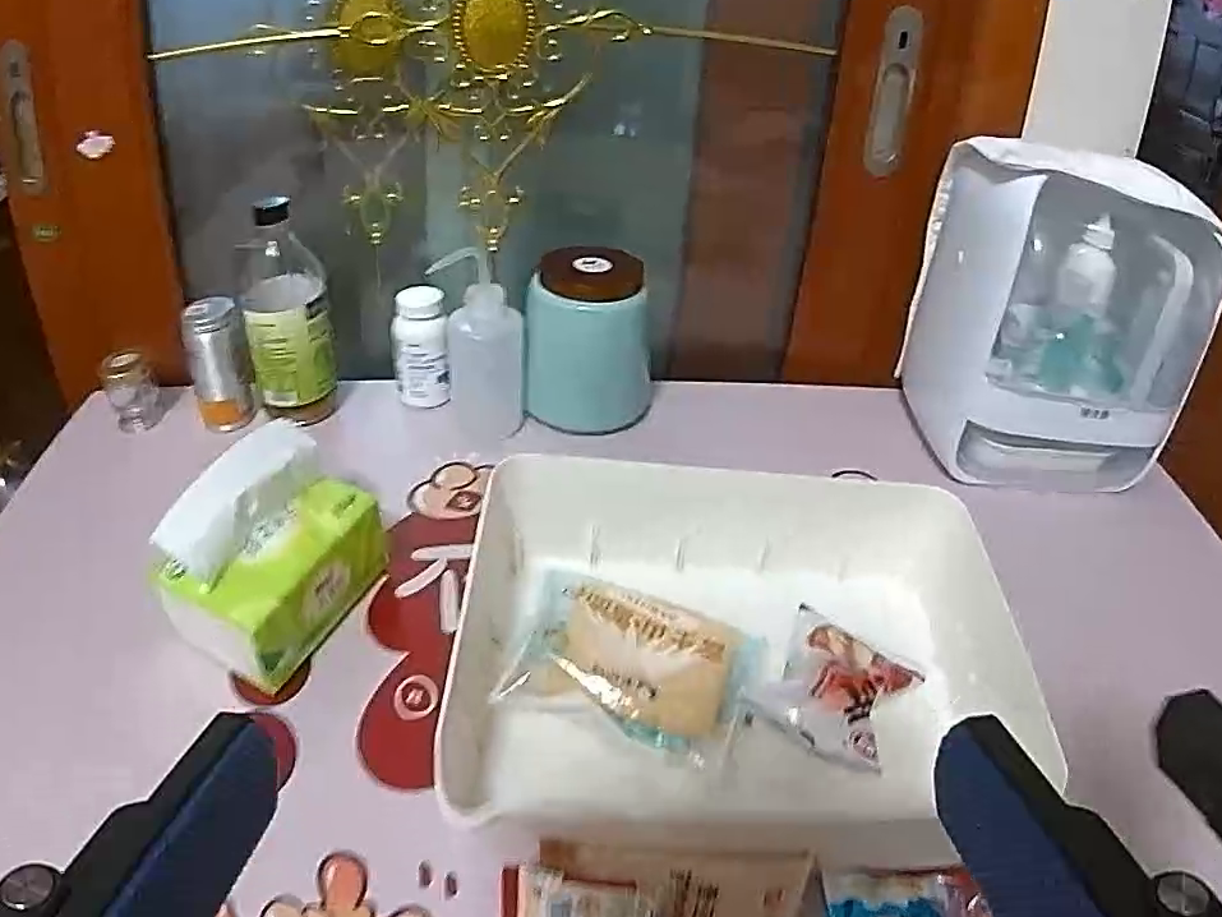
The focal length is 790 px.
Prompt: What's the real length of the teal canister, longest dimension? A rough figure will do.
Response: 16 centimeters.

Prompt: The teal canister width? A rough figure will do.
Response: 10 centimeters.

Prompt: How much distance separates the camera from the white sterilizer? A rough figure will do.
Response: 56 centimeters.

